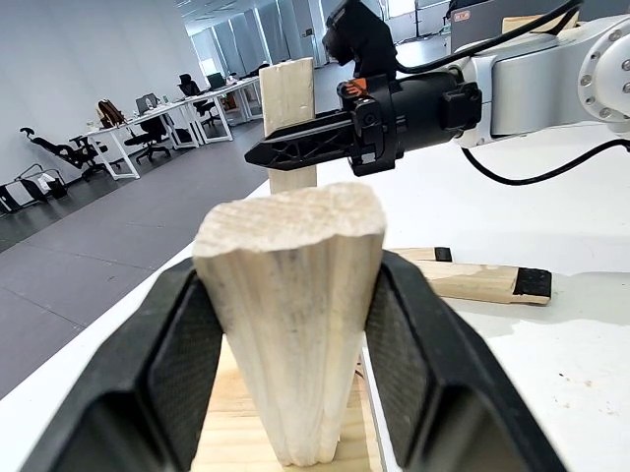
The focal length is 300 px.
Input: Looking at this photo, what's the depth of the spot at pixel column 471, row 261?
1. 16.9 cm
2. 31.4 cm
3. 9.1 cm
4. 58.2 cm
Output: 2. 31.4 cm
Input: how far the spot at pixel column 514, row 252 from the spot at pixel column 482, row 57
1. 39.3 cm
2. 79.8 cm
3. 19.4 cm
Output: 3. 19.4 cm
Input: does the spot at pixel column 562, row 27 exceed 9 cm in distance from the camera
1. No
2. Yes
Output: 2. Yes
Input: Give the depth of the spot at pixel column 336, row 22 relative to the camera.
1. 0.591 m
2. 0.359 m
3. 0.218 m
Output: 3. 0.218 m
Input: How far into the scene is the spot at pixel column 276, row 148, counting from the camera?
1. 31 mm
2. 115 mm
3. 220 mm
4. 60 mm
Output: 3. 220 mm
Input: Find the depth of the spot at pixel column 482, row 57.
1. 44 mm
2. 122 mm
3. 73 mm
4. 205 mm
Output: 4. 205 mm
